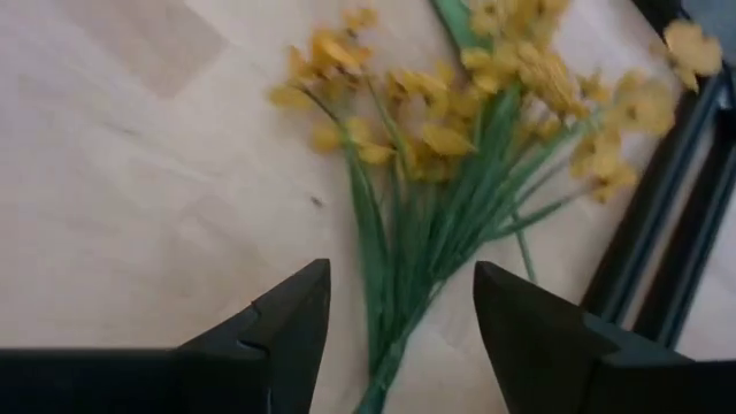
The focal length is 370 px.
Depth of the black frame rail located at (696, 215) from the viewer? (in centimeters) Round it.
32 centimeters

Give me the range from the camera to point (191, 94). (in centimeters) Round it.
19 centimeters

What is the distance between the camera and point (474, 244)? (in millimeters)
227 millimeters

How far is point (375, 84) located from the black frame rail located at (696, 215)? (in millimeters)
311 millimeters

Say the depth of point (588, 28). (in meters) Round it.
0.32 meters

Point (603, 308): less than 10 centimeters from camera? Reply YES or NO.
NO

